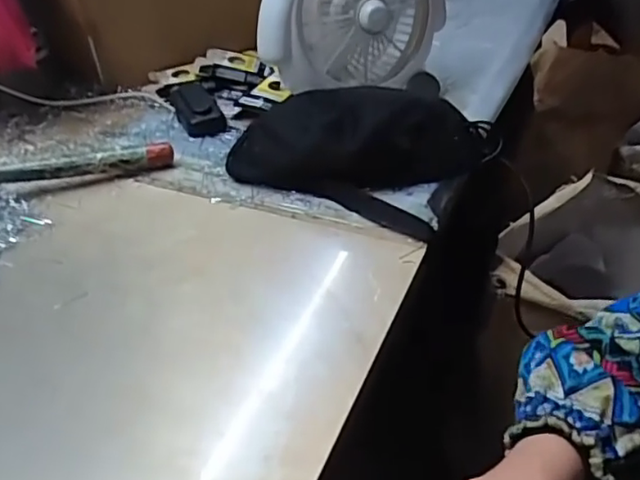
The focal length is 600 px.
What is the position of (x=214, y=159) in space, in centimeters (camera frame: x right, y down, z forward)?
(-12.2, -9.5, 71.1)

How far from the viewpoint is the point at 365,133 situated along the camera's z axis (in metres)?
0.591

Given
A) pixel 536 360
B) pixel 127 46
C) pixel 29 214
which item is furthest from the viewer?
pixel 127 46

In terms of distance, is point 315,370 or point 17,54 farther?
point 17,54

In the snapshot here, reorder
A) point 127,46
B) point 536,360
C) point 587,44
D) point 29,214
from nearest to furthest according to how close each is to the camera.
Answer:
point 536,360
point 29,214
point 127,46
point 587,44

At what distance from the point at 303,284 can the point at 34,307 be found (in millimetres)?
231

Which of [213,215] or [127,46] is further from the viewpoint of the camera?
[127,46]

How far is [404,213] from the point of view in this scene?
0.589 metres

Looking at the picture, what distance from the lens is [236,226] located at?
614 millimetres

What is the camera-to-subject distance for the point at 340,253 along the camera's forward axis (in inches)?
22.39

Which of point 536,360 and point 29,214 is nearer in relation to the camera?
point 536,360

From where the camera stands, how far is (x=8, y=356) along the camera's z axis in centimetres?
49.1

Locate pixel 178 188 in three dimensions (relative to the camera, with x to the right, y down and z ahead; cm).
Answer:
(-15.4, -5.7, 66.4)

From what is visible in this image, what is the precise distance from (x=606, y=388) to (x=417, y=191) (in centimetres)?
31.3

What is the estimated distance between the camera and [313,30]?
716 mm

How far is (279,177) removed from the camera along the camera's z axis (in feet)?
2.121

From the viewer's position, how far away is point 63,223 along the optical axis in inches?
24.30

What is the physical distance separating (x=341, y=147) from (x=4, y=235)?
340mm

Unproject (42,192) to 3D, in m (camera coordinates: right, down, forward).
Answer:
(-0.294, -0.051, 0.656)

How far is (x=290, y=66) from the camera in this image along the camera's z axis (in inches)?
28.87

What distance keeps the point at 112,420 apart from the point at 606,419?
0.331 metres

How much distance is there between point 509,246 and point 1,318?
0.540 meters

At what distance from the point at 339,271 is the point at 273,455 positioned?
194mm
